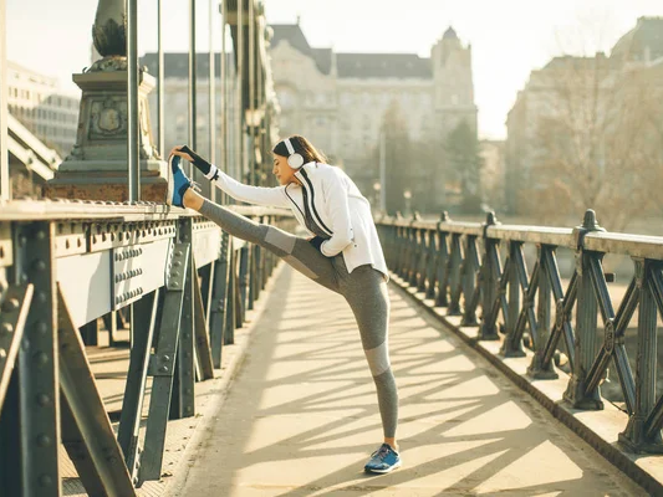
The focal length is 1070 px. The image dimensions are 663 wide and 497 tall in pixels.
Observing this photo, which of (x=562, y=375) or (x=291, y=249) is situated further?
(x=562, y=375)

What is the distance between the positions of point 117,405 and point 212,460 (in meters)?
1.66

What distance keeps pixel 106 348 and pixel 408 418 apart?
3977 mm

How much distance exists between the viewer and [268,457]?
4966 mm

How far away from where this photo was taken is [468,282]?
10.8 m

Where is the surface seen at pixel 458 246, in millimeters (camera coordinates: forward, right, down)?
(11796, 1399, -21)

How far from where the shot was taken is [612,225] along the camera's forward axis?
4136cm

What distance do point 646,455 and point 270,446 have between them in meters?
1.75

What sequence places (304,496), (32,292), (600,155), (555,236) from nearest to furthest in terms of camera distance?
(32,292)
(304,496)
(555,236)
(600,155)

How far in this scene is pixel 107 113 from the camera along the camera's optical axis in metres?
6.22

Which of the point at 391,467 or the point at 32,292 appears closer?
the point at 32,292

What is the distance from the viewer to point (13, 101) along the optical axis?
3.91 metres

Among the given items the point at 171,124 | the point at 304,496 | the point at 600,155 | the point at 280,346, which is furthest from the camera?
the point at 171,124

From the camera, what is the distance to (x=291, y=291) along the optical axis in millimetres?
16667

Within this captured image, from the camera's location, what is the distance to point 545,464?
4.84m

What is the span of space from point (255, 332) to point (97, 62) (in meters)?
4.75

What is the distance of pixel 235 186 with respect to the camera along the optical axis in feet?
16.7

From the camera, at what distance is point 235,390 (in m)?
6.86

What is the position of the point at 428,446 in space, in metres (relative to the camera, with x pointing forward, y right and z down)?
(5.23, 0.47, 0.97)

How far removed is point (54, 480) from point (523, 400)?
4.41 m

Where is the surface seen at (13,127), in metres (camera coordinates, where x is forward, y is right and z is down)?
(7.49, -2.24, -0.85)

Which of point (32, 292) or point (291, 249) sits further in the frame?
point (291, 249)

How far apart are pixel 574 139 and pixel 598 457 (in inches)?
1571
